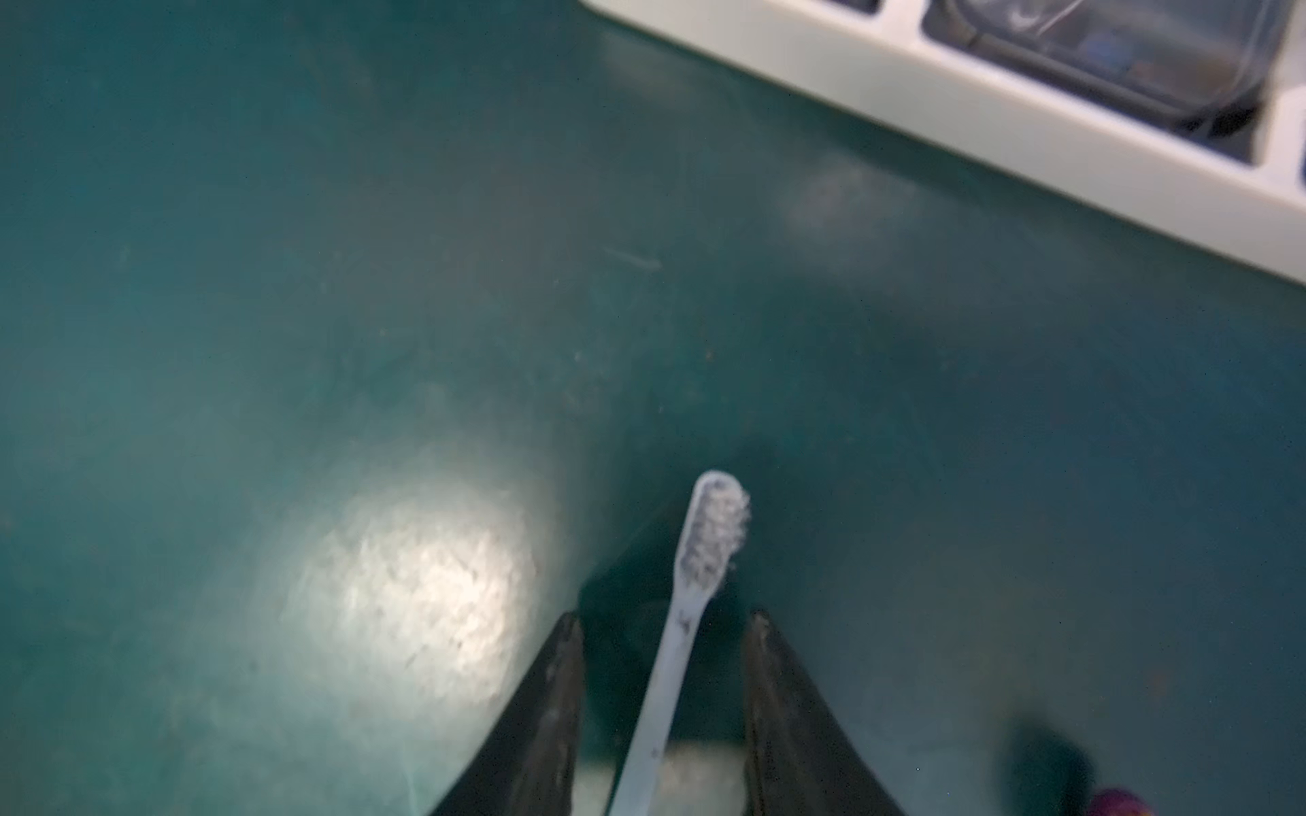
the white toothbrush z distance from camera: 98 mm.
